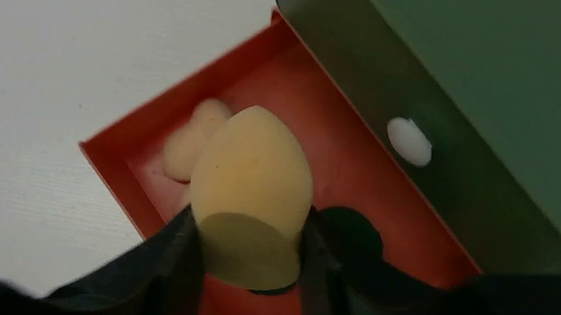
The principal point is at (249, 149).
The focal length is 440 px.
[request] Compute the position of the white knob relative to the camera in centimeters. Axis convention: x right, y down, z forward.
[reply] (6.2, -0.3, 16.9)
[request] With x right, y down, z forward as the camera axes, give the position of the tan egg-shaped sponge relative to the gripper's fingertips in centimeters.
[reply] (0.0, -1.0, -3.1)
